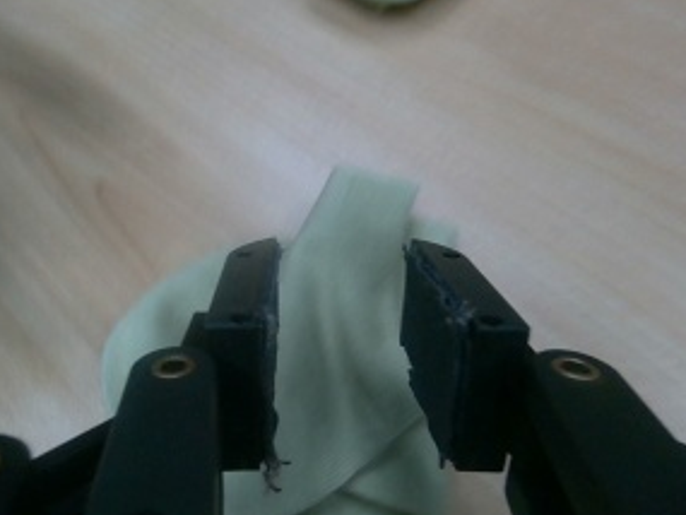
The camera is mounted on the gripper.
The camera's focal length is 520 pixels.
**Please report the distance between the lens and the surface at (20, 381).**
around 13.6 cm

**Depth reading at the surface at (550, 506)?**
around 6.3 cm

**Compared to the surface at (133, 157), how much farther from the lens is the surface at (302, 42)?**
around 2.8 cm

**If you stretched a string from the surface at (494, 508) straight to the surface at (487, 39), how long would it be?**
around 16.0 cm

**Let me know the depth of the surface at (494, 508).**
around 12.8 cm

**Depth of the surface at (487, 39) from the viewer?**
around 20.1 cm

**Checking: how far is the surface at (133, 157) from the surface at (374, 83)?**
around 8.9 cm

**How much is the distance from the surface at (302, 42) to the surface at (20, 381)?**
around 15.3 cm

